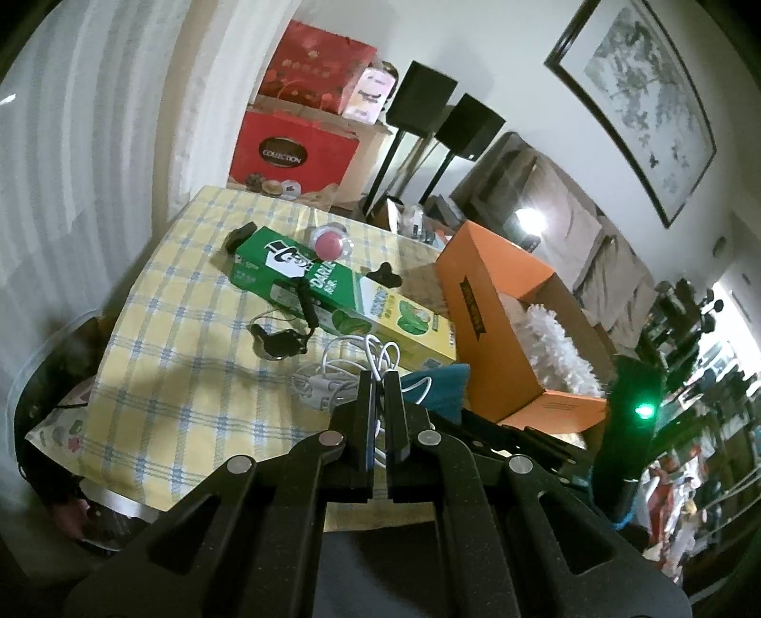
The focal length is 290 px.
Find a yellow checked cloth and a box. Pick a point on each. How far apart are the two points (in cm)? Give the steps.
Yellow checked cloth: pixel (183, 395), depth ≈ 17.9 cm
Box: pixel (350, 303), depth ≈ 26.2 cm
Gap across the image ≈ 14.0 cm
Depth gap = 26.2 - 17.9 = 8.3 cm
Distance = √(gap across the image² + depth gap²) = √(14.0² + 8.3²) = 16.3 cm
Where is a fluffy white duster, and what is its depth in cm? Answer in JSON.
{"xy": [553, 357], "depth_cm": 34.9}
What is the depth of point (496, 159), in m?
1.07
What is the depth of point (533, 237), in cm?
77.3
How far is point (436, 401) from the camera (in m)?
0.21
